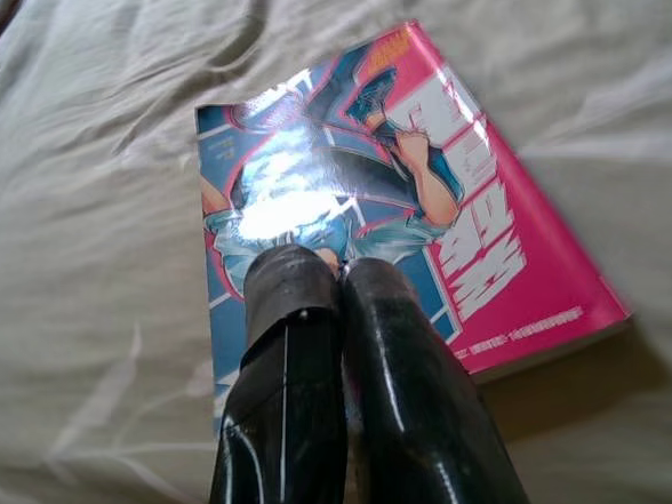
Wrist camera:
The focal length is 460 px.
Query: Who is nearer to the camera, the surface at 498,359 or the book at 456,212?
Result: The surface at 498,359.
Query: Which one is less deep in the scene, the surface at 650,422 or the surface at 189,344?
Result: The surface at 650,422.
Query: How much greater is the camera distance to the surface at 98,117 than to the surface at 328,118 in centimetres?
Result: 14.6 centimeters.
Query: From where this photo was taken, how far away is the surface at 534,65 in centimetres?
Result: 21.3 centimeters.
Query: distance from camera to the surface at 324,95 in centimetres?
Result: 25.1 centimeters.
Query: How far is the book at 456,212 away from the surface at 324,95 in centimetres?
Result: 11.4 centimeters.
